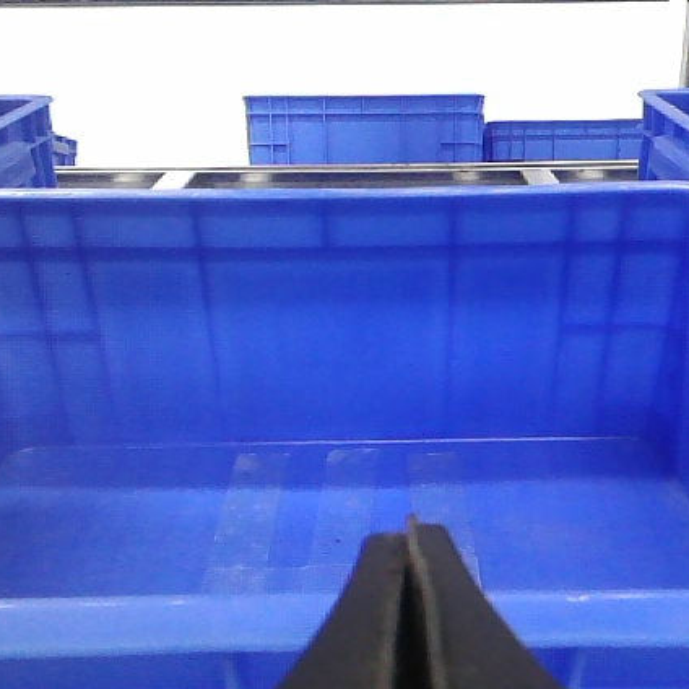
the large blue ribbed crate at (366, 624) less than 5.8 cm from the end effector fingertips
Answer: yes
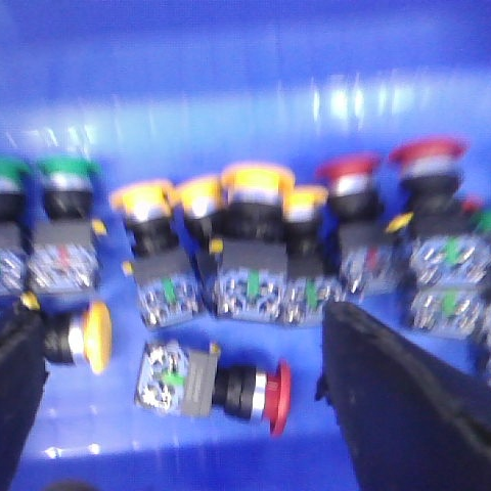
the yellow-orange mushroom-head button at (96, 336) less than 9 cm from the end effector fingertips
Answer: no
